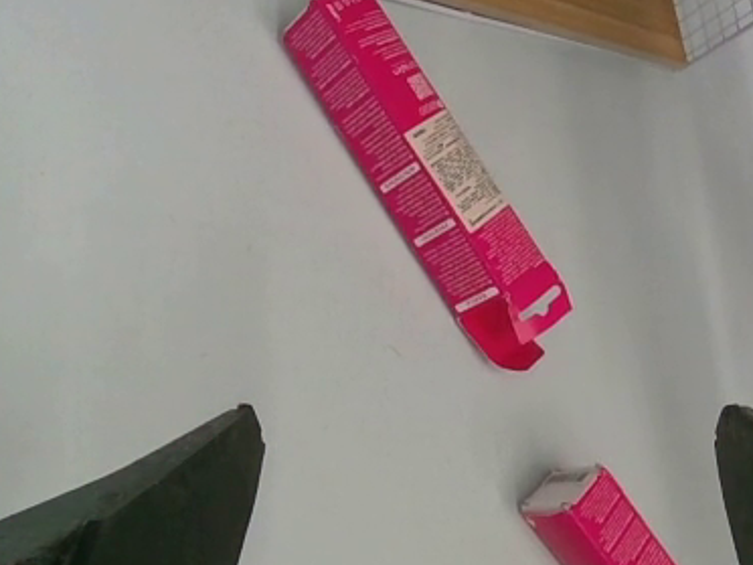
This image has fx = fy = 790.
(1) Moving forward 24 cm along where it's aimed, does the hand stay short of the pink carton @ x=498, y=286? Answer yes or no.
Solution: No
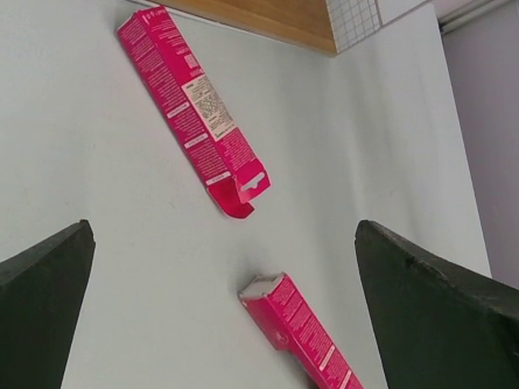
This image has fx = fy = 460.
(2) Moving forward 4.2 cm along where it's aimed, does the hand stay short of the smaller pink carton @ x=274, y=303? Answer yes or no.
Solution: Yes
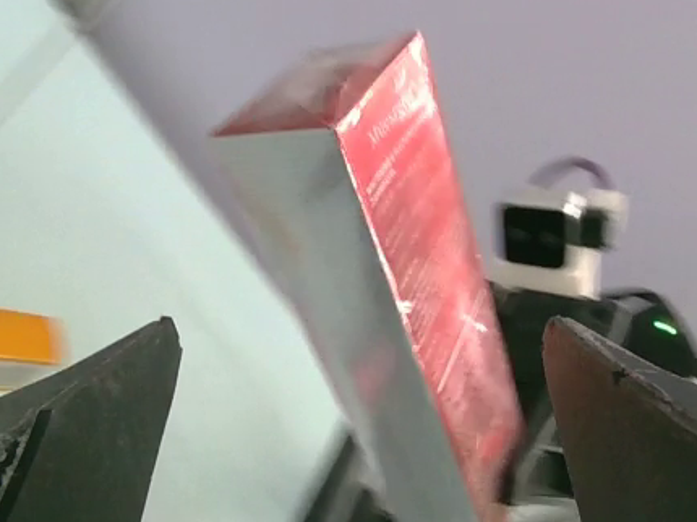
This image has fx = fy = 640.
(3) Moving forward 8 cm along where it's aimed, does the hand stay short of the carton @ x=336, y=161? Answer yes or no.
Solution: No
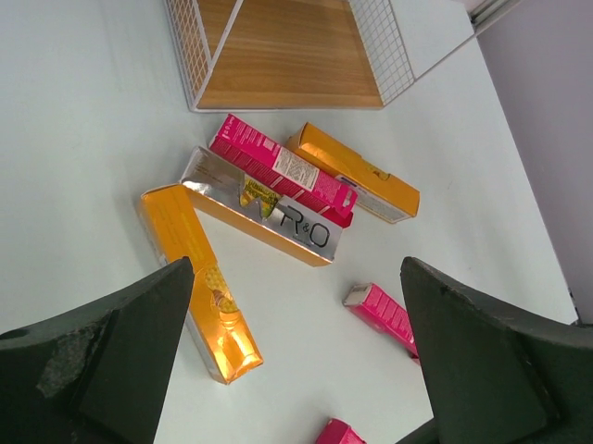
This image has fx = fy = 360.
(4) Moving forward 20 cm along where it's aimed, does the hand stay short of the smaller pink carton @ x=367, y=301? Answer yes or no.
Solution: No
